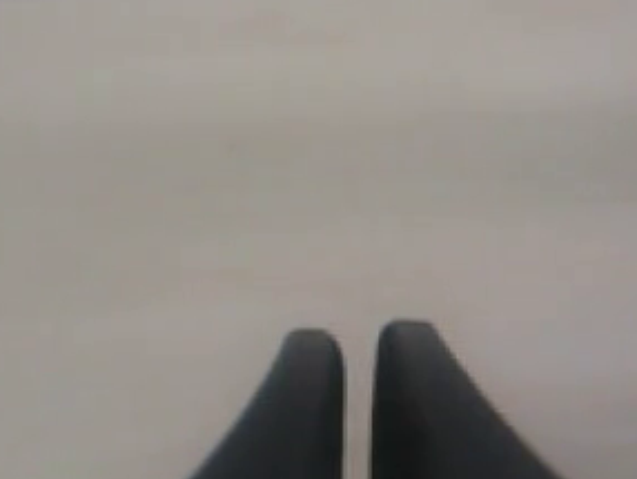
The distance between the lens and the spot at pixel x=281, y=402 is 11 cm.
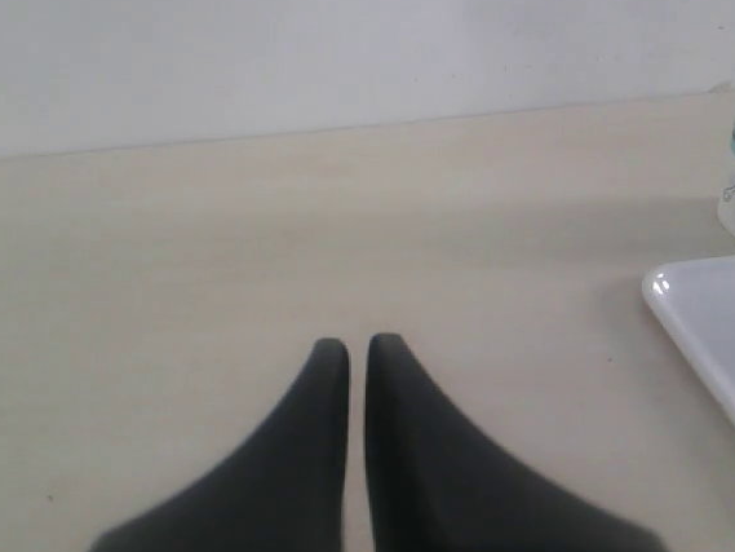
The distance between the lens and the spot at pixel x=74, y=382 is 39 cm.
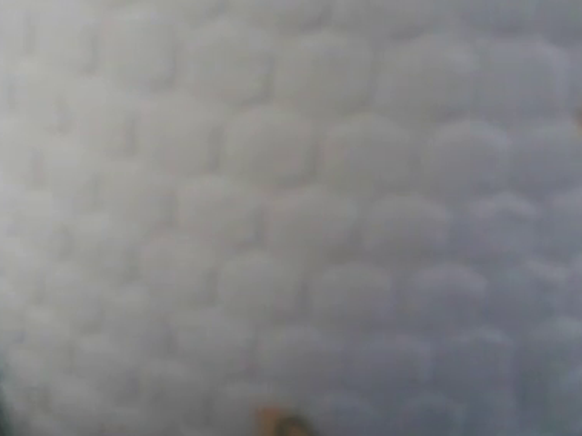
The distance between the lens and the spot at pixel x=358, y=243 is 6 cm.
